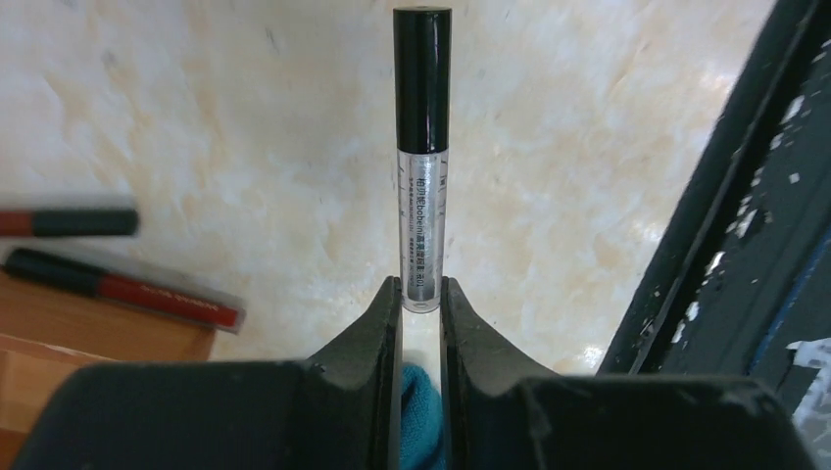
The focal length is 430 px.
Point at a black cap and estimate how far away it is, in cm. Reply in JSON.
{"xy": [419, 22], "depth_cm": 9.5}
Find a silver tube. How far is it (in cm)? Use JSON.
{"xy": [422, 168], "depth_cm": 11.3}
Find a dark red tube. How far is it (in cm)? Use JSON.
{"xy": [38, 266], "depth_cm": 18.9}
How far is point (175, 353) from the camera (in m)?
0.185
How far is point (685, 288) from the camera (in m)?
0.259
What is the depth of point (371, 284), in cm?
22.6
